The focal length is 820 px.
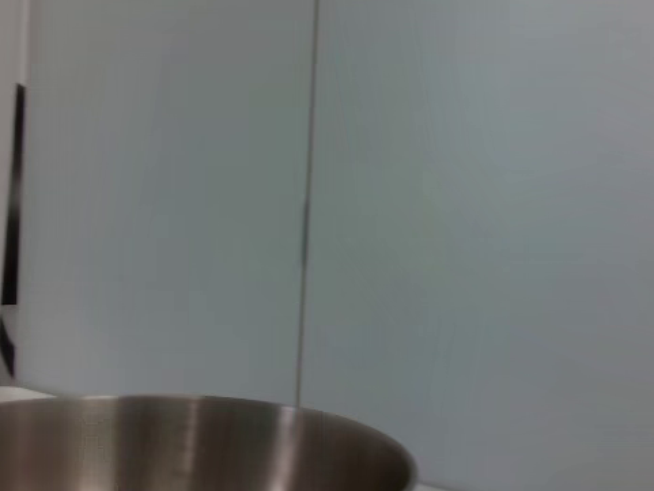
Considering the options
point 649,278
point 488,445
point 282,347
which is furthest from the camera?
point 282,347

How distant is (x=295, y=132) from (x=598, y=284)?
281 mm

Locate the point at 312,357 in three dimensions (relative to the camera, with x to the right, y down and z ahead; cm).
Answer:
(-1.2, 9.2, 68.2)

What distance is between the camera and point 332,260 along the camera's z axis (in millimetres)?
668

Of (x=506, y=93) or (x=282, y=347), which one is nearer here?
(x=506, y=93)

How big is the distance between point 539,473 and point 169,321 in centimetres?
37.3

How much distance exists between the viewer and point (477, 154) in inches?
23.06

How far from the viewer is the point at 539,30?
0.555 m

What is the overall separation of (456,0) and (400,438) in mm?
329

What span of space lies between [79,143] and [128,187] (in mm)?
88

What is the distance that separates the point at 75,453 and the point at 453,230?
1.000ft

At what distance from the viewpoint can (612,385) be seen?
531mm

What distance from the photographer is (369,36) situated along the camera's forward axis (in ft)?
2.103

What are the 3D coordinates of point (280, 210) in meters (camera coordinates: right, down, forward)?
(-0.039, -0.030, 0.699)

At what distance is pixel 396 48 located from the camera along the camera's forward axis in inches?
24.65

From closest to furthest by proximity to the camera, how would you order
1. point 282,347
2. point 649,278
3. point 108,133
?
point 649,278 < point 282,347 < point 108,133

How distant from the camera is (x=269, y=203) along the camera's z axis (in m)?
0.706

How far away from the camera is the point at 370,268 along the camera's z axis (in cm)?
64.5

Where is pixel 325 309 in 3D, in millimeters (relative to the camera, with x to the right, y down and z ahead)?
(-1, 52, 672)

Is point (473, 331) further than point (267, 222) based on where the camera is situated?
No

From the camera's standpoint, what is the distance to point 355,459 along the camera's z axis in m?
0.378

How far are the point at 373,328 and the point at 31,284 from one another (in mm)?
441

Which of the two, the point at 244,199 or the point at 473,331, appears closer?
the point at 473,331
